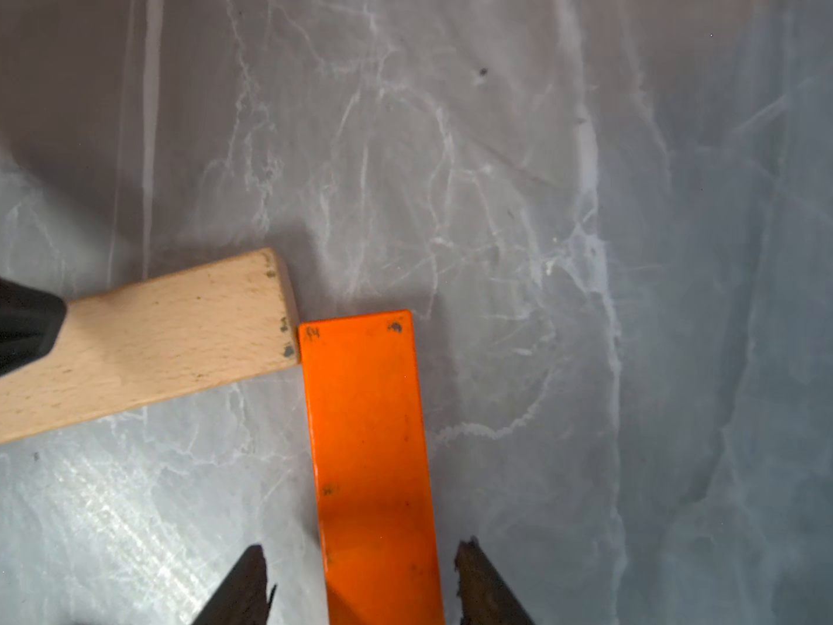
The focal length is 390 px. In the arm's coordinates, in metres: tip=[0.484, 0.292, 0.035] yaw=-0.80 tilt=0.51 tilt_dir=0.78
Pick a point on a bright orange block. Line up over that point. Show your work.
Bright orange block: at (371, 487)
Where the gripper would land: (366, 560)
Error right in the image: about 0.001 m
Error up in the image: about 0.017 m
Image right, in the arm's axes = (cos(yaw), sin(yaw)) = (cos(-0.80), sin(-0.80)) = (0.697, -0.717)
Image up, in the arm's axes = (-sin(yaw), cos(yaw)) = (0.717, 0.697)
Move = error right * image right + error up * image up = 0.001 * (0.697, -0.717) + 0.017 * (0.717, 0.697) = (0.013, 0.011) m
New position = tip + move = (0.484, 0.292) + (0.013, 0.011) = (0.497, 0.303) m
Distance to move = sqrt(0.013^2 + 0.011^2) = 0.017 m
Already lined up (within 0.02 m)? 0.017 < 0.02, so yes
